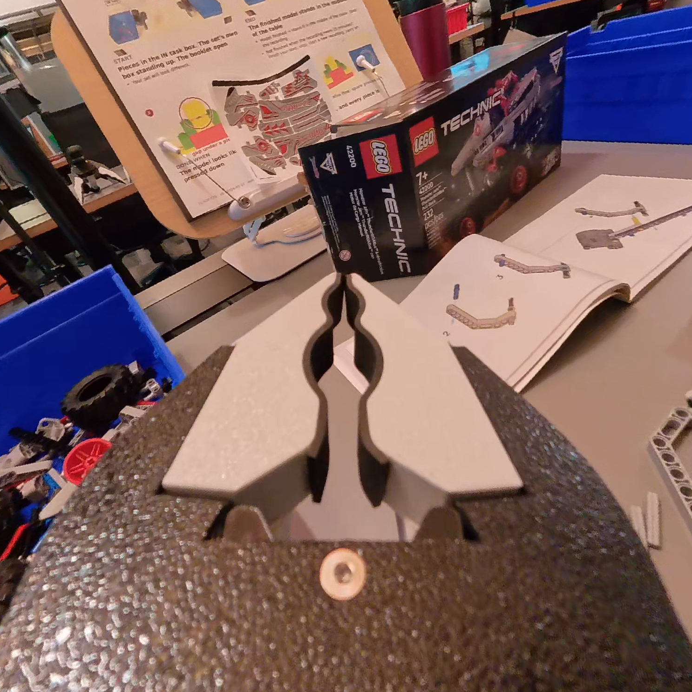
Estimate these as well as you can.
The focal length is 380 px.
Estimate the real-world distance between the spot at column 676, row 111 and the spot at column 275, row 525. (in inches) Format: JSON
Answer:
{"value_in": 22.3}
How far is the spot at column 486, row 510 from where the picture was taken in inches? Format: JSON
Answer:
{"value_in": 2.5}
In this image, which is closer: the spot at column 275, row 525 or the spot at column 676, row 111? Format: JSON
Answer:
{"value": "spot at column 275, row 525"}
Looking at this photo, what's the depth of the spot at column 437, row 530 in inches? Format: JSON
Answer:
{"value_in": 2.4}
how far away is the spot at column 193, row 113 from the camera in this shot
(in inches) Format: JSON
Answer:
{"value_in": 13.4}
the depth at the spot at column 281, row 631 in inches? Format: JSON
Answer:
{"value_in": 1.9}
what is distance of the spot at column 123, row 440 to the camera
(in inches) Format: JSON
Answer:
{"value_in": 2.9}
